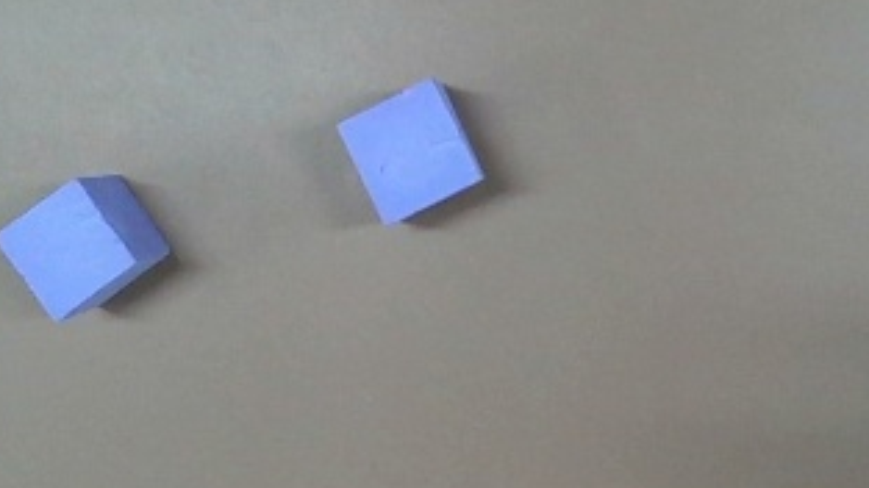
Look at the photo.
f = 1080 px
For the light blue cube near (87, 239), the width is 7.7 cm.
